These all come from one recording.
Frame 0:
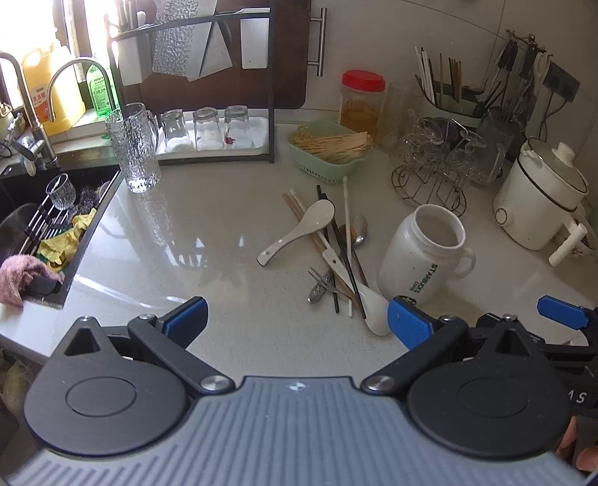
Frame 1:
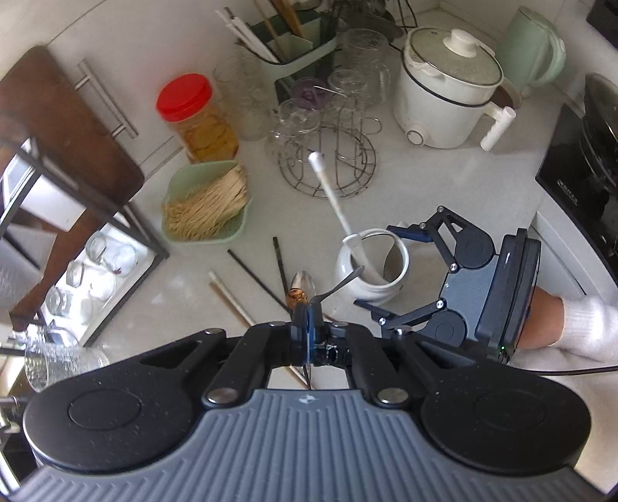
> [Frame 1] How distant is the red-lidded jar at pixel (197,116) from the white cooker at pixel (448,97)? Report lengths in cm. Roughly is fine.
~39 centimetres.
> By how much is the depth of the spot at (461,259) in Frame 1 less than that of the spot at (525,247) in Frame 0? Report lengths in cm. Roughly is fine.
18 centimetres.
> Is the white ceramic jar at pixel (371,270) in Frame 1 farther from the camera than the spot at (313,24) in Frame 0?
No.
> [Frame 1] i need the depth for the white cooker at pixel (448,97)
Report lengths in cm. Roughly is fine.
~37 centimetres.
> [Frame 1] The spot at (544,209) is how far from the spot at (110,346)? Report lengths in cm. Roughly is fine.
~89 centimetres.
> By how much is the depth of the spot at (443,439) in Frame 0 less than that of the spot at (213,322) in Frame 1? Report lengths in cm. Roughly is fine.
38 centimetres.
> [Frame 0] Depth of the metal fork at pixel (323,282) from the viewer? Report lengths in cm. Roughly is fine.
~37 centimetres.
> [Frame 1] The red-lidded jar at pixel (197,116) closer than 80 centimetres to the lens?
Yes.
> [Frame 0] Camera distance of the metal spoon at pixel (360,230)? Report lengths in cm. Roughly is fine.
~42 centimetres.
